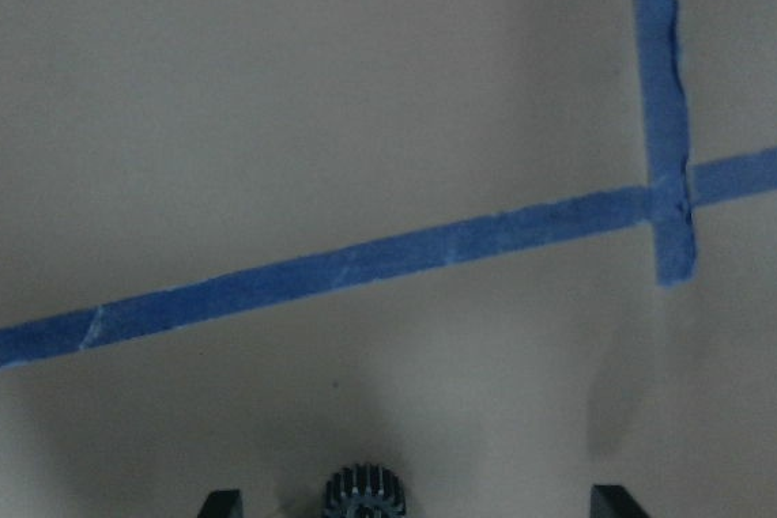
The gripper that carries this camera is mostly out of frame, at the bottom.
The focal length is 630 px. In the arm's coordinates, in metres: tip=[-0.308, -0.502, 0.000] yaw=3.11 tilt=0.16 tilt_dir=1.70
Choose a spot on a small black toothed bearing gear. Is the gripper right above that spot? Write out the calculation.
Small black toothed bearing gear: pixel (365, 499)
Spot straight below the gripper: (411, 493)
Error right in the image ≈ -0.012 m
Error up in the image ≈ 0.002 m
Image right, in the arm's axes = (cos(yaw), sin(yaw)) = (cos(3.11), sin(3.11)) = (-1.000, 0.032)
Image up, in the arm's axes = (-sin(yaw), cos(yaw)) = (-0.032, -1.000)
Move = error right × image right + error up × image up = -0.012 × (-1.000, 0.032) + 0.002 × (-0.032, -1.000) = (0.012, -0.002) m
Target = tip + move = (-0.308, -0.502) + (0.012, -0.002) = (-0.296, -0.504) m
Length of the move = √(0.012² + (-0.002)²) = 0.012 m
Lined up (within 0.02 m)? 0.012 < 0.02, so yes
